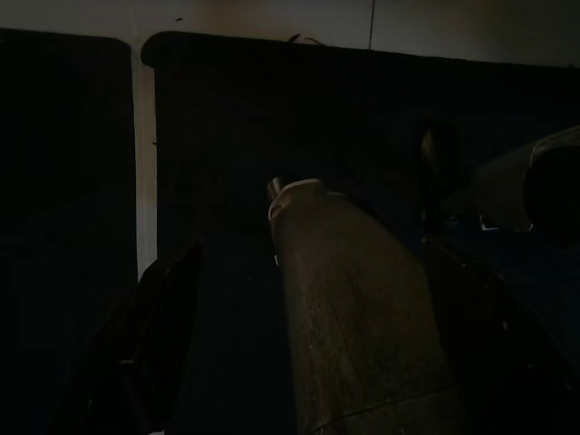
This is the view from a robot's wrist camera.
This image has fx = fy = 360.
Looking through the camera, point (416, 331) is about 99mm away.
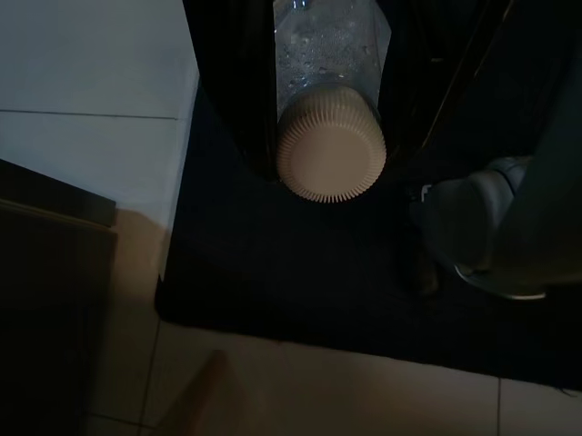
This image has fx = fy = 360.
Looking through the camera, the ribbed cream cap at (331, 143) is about 80mm away.
